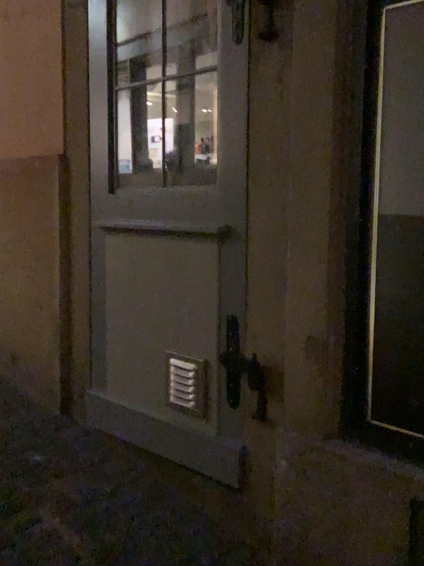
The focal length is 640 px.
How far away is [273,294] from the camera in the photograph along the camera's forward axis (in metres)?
1.89

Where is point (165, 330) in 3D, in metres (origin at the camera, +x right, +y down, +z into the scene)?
(-0.16, 0.17, 2.25)

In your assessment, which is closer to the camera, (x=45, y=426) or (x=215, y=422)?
(x=215, y=422)

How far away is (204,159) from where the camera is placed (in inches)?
84.6

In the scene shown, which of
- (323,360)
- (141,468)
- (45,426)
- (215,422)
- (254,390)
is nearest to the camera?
(323,360)

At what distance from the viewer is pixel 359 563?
5.49ft

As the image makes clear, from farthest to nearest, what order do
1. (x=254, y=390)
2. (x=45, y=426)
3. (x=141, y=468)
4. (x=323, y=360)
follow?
(x=45, y=426)
(x=141, y=468)
(x=254, y=390)
(x=323, y=360)

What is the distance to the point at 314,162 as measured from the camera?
1705 millimetres

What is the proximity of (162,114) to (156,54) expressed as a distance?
231mm

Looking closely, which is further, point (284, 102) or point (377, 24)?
point (284, 102)

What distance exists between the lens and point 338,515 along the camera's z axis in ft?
5.62

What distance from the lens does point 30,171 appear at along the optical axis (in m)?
2.86

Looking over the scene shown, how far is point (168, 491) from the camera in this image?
88.1 inches

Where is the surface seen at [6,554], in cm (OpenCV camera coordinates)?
(-58, 77, 188)

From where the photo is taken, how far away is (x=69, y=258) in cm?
268

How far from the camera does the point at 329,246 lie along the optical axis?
170 centimetres

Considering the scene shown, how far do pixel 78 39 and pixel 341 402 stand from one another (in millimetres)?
1757

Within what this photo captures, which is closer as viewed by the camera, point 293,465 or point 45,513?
point 293,465

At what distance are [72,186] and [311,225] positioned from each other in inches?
49.8

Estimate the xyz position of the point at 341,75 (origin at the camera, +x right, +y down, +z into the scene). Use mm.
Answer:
(339, -541, 1631)

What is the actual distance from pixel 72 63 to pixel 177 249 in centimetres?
99

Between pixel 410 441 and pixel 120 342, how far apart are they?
1206 millimetres

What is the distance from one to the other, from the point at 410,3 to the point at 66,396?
2012 millimetres
